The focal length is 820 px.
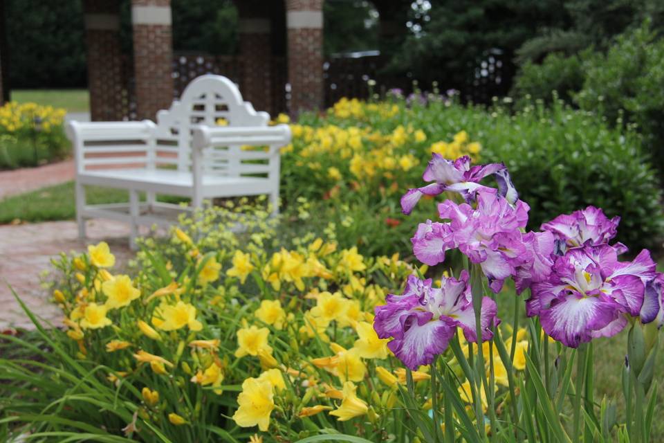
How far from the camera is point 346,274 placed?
239cm

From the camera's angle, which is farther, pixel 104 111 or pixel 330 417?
pixel 104 111

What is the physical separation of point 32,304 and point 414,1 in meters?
14.6

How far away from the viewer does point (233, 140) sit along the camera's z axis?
513 centimetres

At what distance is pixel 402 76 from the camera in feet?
55.3

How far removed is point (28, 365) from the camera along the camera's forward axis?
10.1ft

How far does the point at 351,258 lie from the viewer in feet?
7.86

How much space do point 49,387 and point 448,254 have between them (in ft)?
9.88

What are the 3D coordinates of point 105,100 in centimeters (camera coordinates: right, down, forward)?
(-435, -233, 1573)

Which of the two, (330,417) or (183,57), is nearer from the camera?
(330,417)

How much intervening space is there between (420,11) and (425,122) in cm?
1117

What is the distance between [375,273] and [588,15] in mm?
9207

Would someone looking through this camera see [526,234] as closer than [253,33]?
Yes

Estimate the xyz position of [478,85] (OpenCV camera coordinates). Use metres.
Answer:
(2.94, -2.72, 16.38)

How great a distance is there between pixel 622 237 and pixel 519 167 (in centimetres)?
87

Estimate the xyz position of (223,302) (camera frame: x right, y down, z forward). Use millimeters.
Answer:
(-317, 236, 2395)

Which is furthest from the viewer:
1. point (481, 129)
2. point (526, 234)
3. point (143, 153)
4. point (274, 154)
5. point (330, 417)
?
point (143, 153)

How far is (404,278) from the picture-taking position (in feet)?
7.86

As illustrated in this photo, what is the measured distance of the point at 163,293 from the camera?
208 cm

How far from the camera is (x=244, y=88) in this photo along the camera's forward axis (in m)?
16.6

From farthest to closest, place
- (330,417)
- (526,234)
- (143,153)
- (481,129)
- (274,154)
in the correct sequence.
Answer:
(143,153) > (481,129) > (274,154) > (330,417) > (526,234)

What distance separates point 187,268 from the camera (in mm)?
2391

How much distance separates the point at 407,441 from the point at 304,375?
0.95 feet
